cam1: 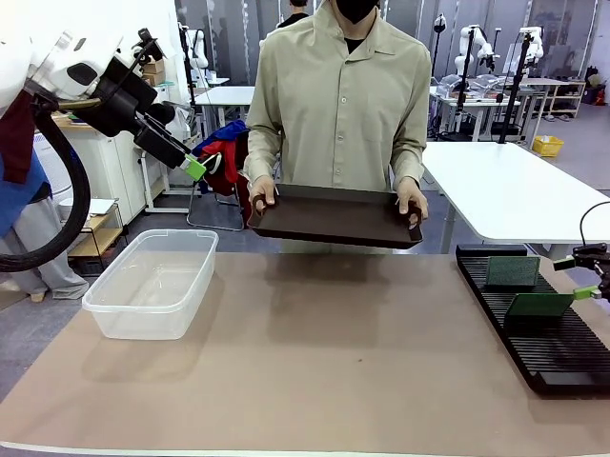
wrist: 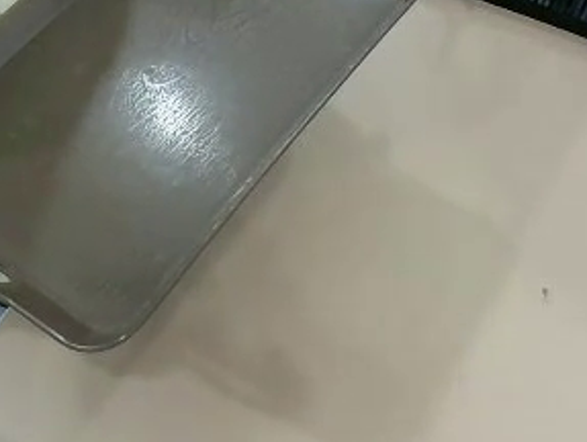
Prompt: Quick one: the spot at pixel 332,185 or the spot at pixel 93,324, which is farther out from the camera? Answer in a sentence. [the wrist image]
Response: From the camera's viewpoint, the farther of the spot at pixel 93,324 and the spot at pixel 332,185 is the spot at pixel 332,185.

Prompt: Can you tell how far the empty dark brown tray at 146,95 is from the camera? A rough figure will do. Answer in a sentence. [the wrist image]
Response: In camera coordinates, the empty dark brown tray at 146,95 has a depth of 535 mm.

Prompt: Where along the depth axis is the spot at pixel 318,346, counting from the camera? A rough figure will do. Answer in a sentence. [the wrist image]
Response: The photo places the spot at pixel 318,346 at a depth of 571 mm.

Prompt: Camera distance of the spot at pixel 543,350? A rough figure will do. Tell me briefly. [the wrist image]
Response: The depth of the spot at pixel 543,350 is 551 mm.

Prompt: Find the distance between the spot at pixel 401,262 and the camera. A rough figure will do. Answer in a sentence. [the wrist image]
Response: The photo places the spot at pixel 401,262 at a depth of 602 mm.

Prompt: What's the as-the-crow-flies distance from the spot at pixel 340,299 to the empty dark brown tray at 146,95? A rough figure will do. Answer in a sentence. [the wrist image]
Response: The real-world distance between the spot at pixel 340,299 and the empty dark brown tray at 146,95 is approximately 221 mm.

